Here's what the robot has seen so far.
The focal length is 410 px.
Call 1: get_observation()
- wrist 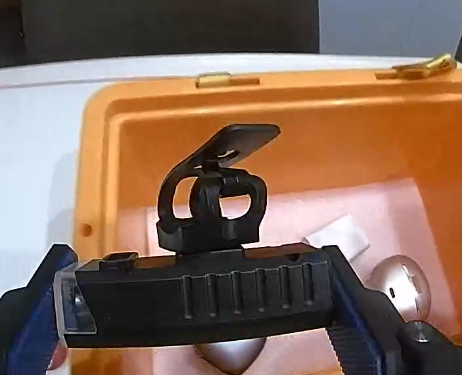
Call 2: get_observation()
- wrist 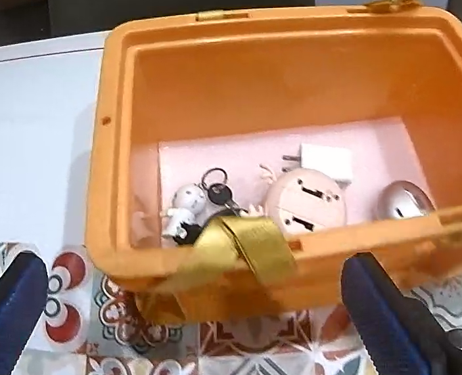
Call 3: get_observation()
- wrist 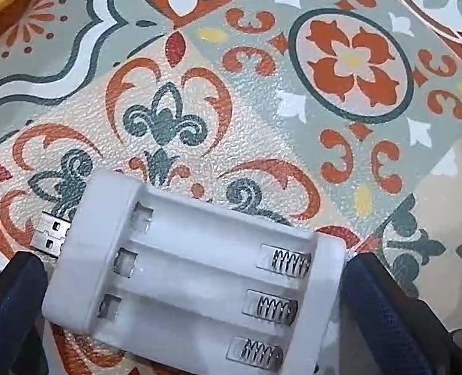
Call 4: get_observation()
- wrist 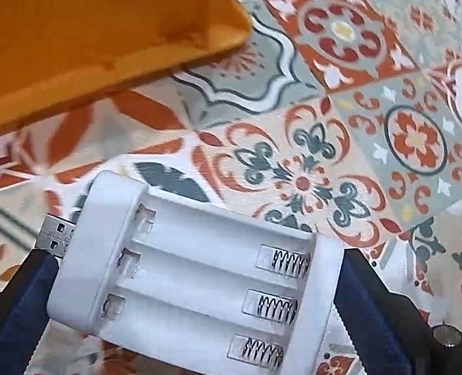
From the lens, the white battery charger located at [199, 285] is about 11 cm away.
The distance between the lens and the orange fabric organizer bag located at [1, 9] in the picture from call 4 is 15 cm.
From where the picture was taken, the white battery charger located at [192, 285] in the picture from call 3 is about 11 cm away.
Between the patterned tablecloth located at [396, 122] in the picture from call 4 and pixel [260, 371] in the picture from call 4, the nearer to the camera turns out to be pixel [260, 371] in the picture from call 4.
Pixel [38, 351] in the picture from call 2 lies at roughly 30 cm from the camera.
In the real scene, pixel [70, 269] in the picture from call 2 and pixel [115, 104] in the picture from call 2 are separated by 17 cm, point to point.
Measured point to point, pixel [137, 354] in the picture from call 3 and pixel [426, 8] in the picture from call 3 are 18 cm apart.
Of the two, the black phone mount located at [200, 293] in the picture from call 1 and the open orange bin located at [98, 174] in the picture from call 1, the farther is the open orange bin.
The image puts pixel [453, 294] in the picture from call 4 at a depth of 21 cm.
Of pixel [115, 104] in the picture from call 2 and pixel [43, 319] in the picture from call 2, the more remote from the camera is pixel [43, 319] in the picture from call 2.
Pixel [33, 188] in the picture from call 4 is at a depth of 21 cm.
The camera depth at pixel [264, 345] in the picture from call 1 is 28 cm.
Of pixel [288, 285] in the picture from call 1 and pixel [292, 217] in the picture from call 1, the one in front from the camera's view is pixel [288, 285] in the picture from call 1.
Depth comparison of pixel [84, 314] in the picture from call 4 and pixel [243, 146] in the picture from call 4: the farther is pixel [243, 146] in the picture from call 4.
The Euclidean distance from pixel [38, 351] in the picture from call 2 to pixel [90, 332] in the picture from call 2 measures 5 cm.
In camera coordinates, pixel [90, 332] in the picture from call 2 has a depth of 31 cm.
